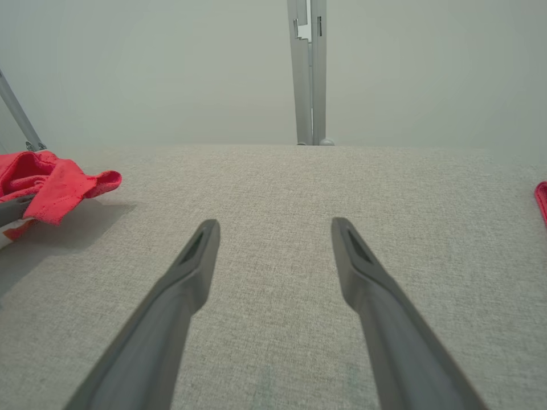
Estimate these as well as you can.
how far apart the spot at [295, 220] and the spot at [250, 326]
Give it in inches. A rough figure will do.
4 inches.

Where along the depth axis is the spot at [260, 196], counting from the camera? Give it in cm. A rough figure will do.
29 centimeters.

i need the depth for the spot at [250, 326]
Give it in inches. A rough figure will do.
7 inches.

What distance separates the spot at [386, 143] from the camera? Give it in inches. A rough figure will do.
27 inches.

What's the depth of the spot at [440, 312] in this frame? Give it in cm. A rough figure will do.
17 centimeters.

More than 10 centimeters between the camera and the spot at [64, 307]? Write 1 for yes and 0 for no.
1

